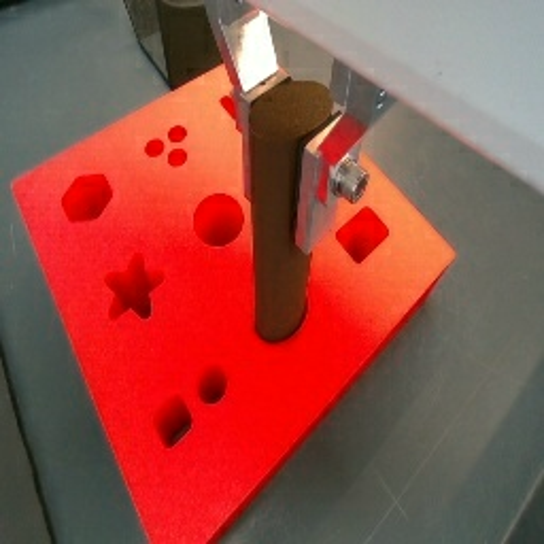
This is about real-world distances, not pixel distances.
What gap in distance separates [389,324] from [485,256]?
146 mm

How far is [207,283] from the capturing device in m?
0.213

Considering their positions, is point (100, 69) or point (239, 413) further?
point (100, 69)

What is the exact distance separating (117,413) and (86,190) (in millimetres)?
139

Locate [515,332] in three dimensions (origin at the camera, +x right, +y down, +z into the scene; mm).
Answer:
(198, 35, 261)

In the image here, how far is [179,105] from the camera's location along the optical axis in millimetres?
279

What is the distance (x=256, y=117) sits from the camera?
120mm

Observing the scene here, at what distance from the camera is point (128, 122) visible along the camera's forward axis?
0.881 ft

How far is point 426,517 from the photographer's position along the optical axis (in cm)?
20.8

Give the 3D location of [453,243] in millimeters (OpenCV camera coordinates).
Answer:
(167, -21, 294)

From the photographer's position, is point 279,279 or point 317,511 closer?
point 279,279

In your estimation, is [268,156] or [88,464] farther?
[88,464]

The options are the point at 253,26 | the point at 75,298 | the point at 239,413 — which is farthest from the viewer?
the point at 75,298

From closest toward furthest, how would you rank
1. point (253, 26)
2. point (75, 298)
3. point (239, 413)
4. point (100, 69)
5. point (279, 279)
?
point (253, 26)
point (279, 279)
point (239, 413)
point (75, 298)
point (100, 69)

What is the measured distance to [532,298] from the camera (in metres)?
0.274

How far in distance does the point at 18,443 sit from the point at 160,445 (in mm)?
103

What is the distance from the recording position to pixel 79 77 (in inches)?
14.54

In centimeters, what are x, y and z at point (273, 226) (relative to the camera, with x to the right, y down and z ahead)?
(0.3, -1.5, 14.0)

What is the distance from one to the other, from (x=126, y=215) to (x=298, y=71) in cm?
25.2

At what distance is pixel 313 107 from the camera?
122 millimetres

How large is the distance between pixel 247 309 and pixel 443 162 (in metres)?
0.250

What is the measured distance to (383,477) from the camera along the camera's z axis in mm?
216

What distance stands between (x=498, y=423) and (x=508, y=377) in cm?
3.1
